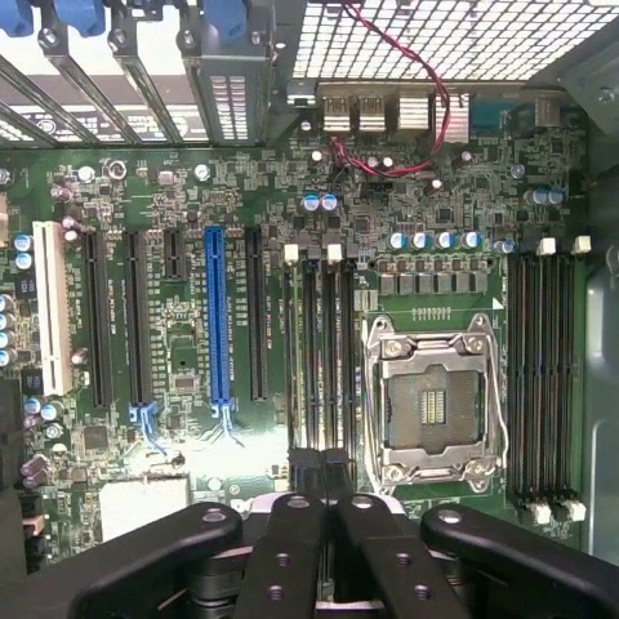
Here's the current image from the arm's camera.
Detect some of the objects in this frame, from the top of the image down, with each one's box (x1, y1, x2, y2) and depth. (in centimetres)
- white expansion slot: [32, 222, 72, 396], 24.5 cm
- blue expansion slot: [204, 226, 232, 424], 26.3 cm
- black expansion slot: [244, 228, 268, 401], 26.2 cm
- black expansion slot: [162, 230, 187, 280], 25.6 cm
- black expansion slot: [83, 231, 113, 410], 25.5 cm
- black expansion slot: [124, 232, 152, 405], 25.4 cm
- black expansion slot: [302, 259, 320, 449], 27.4 cm
- black expansion slot: [321, 260, 339, 449], 27.0 cm
- black expansion slot: [339, 260, 356, 480], 27.1 cm

